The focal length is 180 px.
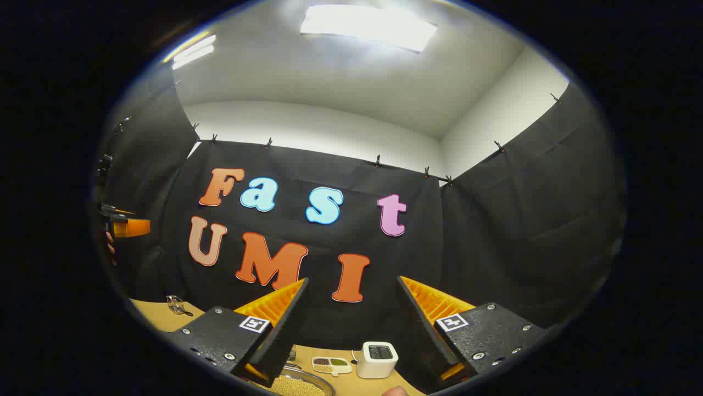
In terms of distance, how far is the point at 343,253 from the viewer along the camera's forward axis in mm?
776

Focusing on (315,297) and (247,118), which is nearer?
(315,297)

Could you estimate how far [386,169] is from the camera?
1.010 metres

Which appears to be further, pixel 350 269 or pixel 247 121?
pixel 247 121

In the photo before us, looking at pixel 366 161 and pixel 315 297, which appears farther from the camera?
pixel 366 161

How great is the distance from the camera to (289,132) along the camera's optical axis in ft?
6.357

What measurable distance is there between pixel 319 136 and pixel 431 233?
1801 mm

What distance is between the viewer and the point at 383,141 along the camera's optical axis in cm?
214.9

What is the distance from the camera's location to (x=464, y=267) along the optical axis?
1.985ft

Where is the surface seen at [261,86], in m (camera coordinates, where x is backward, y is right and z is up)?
(-1.807, -1.350, 1.951)

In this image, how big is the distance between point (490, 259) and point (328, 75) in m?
2.560

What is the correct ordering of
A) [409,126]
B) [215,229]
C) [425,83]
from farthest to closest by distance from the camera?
1. [409,126]
2. [425,83]
3. [215,229]

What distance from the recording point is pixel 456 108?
69.88 inches

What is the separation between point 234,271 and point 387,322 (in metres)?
0.818

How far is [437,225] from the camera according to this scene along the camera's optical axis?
833 millimetres

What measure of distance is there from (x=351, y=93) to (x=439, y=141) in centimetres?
155.8

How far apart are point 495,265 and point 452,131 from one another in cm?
230.2

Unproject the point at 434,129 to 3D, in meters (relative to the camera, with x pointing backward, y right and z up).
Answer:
(-2.259, 1.257, 1.254)

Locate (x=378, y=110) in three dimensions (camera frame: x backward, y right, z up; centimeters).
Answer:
(-217.0, 36.8, 148.1)

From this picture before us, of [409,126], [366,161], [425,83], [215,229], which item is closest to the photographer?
[215,229]

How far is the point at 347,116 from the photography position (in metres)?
2.207

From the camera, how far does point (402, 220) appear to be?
2.845ft

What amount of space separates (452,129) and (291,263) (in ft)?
8.689
